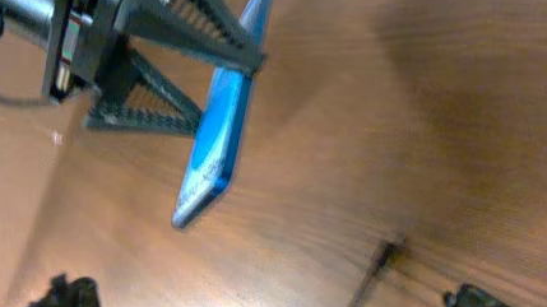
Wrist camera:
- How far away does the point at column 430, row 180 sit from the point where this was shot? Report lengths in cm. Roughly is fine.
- It's 26 cm away.
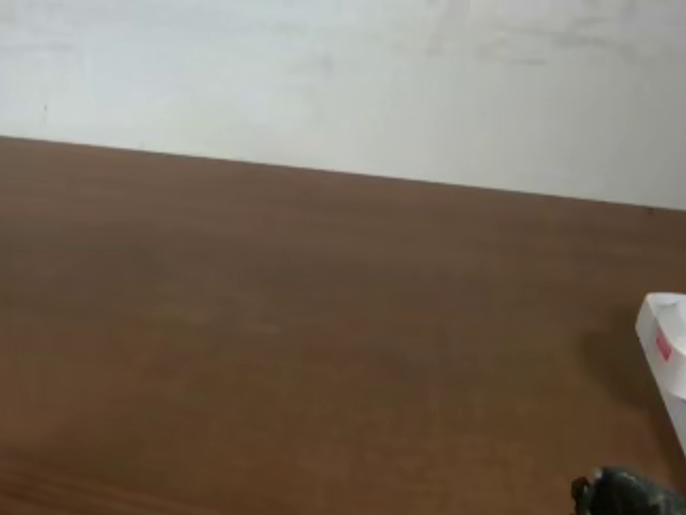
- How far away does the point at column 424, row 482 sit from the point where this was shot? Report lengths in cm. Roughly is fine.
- It's 33 cm away.
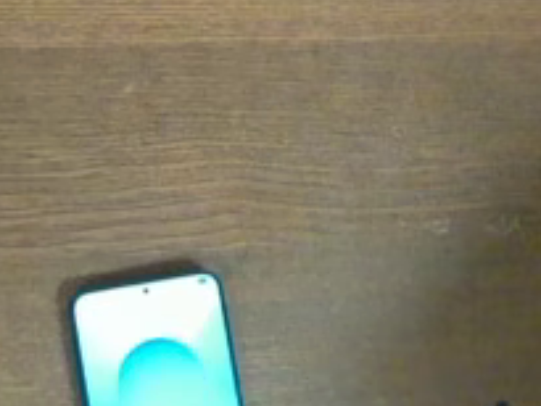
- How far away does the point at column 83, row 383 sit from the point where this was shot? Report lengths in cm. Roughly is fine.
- It's 40 cm away.
